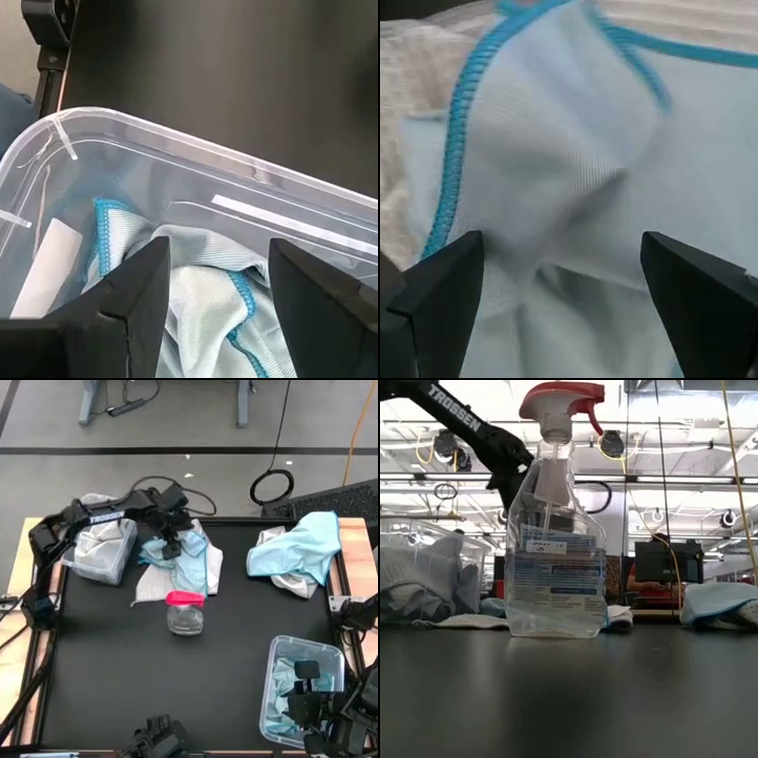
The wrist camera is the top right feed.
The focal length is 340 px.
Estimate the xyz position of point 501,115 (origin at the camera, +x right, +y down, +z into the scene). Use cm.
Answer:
(-2.2, -2.4, 11.0)

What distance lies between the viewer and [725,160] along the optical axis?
158mm

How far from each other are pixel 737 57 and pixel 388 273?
192 millimetres

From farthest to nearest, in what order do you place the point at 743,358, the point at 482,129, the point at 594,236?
the point at 594,236, the point at 482,129, the point at 743,358

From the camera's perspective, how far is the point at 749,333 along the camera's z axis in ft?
0.216

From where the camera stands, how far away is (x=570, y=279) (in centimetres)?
15.0

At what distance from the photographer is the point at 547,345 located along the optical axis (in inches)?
5.68

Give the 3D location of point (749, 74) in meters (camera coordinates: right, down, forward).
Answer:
(0.081, -0.051, 0.161)

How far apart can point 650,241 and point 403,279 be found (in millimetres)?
71

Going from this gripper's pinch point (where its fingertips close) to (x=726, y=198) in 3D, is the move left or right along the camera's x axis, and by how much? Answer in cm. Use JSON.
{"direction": "right", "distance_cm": 7.0}

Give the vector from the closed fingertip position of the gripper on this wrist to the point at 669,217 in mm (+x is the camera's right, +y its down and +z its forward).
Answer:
(44, -8, 42)

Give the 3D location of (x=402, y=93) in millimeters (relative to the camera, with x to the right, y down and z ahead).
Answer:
(-74, -43, 145)

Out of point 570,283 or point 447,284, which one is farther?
point 570,283

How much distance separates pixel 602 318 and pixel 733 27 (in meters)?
0.144

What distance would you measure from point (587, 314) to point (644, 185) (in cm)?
6.2

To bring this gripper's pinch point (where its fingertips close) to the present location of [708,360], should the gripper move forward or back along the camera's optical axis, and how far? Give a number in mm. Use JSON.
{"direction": "back", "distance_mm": 31}

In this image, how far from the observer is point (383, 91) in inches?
5.64

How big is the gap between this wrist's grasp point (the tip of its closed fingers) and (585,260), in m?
0.037

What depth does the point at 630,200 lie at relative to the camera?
147 millimetres

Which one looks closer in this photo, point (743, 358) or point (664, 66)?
point (743, 358)

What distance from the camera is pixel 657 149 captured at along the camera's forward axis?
151 millimetres

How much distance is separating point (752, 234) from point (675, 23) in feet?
0.330

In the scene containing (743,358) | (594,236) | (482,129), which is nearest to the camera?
(743,358)

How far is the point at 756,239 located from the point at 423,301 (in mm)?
148

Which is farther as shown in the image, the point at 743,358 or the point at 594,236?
the point at 594,236

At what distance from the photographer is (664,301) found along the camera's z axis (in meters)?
0.097

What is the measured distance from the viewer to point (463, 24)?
157 millimetres
